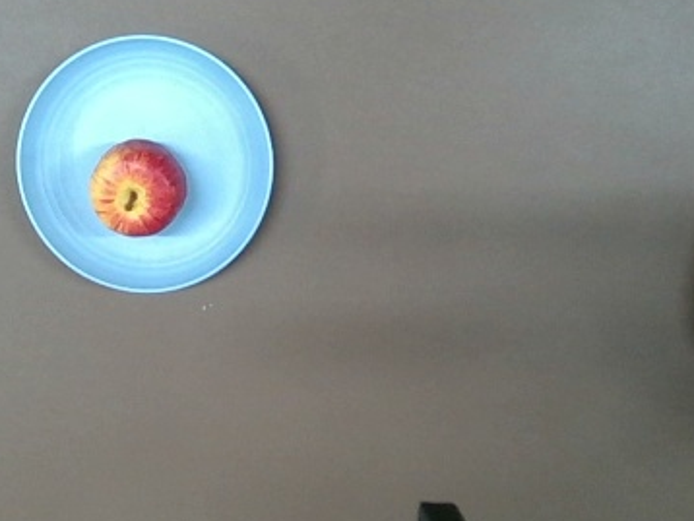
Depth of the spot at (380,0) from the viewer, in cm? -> About 59.3 cm
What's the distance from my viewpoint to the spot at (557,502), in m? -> About 0.687 m
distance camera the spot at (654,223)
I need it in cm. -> About 65.2 cm
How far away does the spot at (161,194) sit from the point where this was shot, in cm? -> About 53.6 cm
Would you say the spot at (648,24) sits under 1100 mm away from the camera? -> Yes
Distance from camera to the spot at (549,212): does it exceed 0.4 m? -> Yes
